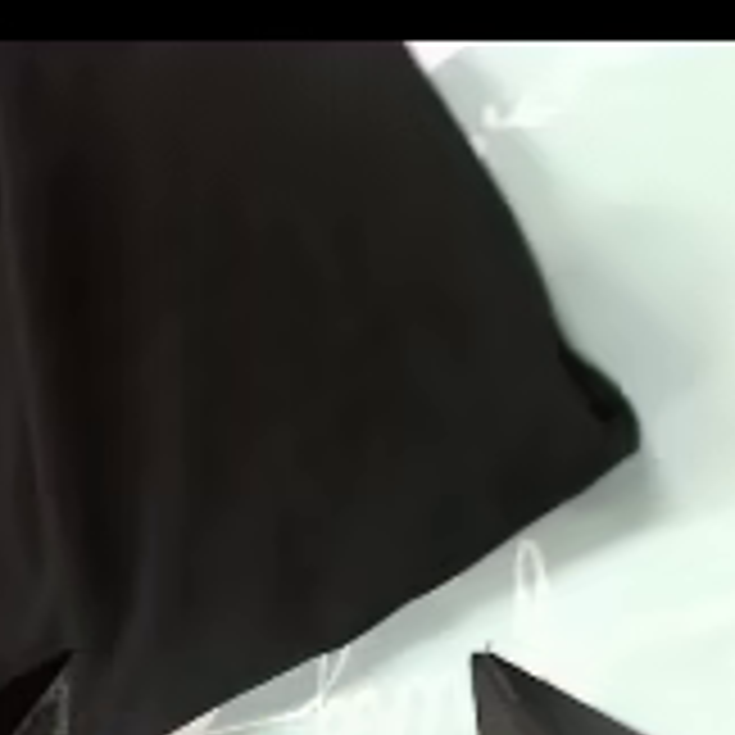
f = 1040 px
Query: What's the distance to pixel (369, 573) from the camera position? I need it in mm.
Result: Roughly 273mm.
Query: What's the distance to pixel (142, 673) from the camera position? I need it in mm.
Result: Roughly 317mm.
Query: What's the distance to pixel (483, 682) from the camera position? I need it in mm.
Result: Roughly 185mm.
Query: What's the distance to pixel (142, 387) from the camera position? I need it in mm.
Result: Roughly 307mm.
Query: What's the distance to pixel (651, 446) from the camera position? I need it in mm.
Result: Roughly 234mm.
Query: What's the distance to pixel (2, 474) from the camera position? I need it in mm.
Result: Roughly 359mm.
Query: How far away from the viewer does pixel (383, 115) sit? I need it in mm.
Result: It's about 256mm away.
